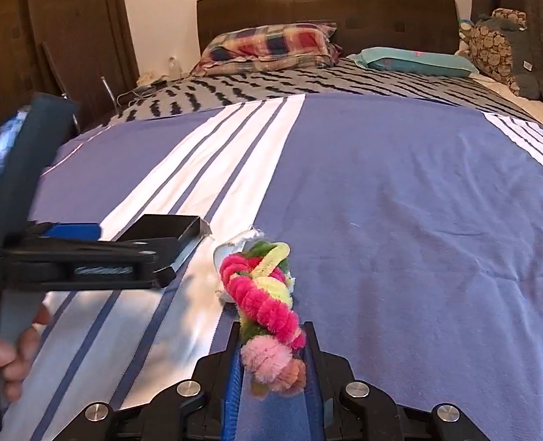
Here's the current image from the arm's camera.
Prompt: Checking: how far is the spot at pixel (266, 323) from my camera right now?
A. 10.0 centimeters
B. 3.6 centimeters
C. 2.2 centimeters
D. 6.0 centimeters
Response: A

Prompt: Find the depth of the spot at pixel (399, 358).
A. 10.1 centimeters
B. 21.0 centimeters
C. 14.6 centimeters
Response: C

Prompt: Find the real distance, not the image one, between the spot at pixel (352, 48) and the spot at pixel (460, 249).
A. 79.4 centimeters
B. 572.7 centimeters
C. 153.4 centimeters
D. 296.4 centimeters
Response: C

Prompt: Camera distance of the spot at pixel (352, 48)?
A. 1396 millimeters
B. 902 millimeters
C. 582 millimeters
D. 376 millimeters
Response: A

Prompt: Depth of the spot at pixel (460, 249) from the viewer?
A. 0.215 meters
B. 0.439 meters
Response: A

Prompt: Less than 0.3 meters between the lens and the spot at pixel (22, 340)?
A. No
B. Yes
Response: B

